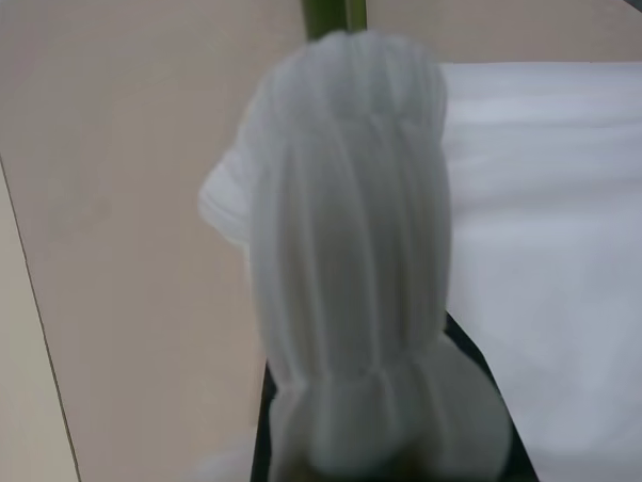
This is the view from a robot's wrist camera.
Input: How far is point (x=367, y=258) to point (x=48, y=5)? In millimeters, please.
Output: about 425 mm
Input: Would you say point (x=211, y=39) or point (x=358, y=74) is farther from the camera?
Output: point (x=211, y=39)
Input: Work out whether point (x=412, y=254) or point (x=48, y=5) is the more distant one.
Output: point (x=48, y=5)
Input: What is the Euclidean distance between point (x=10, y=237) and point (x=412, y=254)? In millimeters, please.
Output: about 321 mm
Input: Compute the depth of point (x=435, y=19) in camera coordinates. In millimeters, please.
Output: about 224 mm
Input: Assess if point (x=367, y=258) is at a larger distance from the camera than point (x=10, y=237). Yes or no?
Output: no
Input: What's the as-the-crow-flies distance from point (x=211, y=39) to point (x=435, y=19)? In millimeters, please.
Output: about 149 mm
